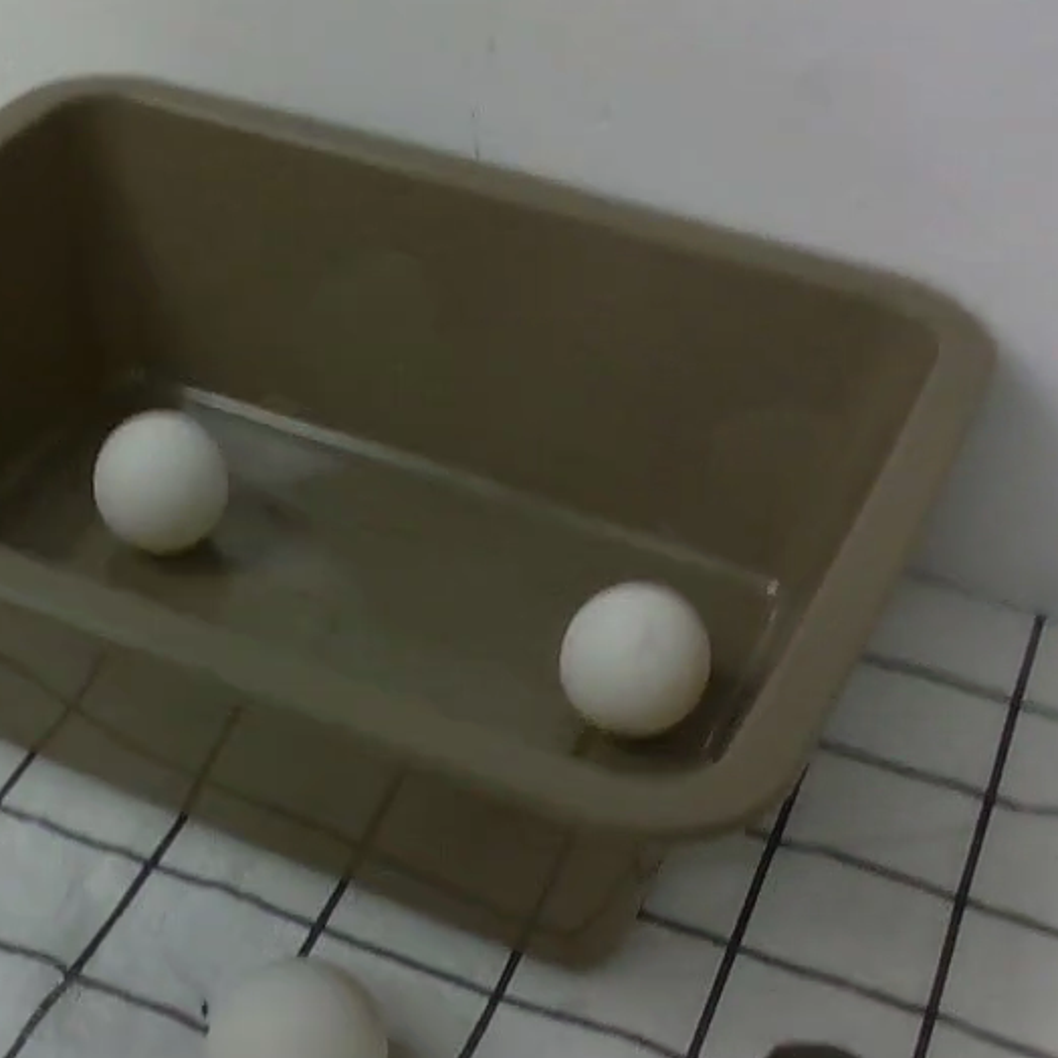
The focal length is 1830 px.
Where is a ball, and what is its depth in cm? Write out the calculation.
Pixel: (632, 665)
Endpoints: (636, 582), (636, 735)
Apparent size = 735 − 582 = 153 px
Real size ≈ 4.1 cm
Depth = focal length × real size / apparent size = 1830 × 4.1 / 153 = 49.0 cm
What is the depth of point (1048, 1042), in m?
0.436
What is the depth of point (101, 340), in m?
0.614
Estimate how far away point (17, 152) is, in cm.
56.3
